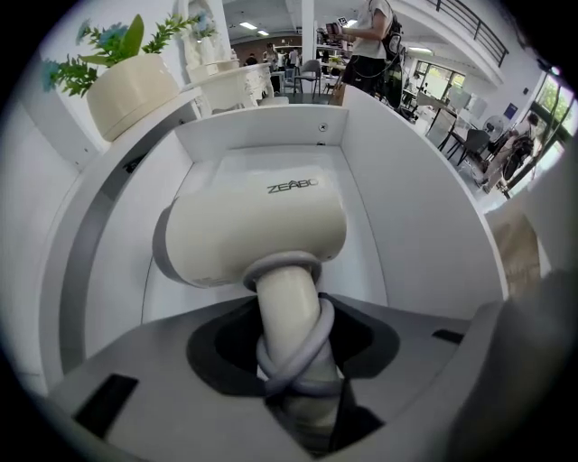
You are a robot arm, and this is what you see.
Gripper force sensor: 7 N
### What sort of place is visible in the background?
A busy indoor workspace

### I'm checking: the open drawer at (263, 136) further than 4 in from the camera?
yep

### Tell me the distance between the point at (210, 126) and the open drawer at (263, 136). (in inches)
3.5

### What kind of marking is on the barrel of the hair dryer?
Dark brand lettering

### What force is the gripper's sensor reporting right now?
7 N

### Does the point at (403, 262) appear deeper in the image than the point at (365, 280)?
nope

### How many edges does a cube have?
Twelve

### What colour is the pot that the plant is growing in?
Cream or off-white

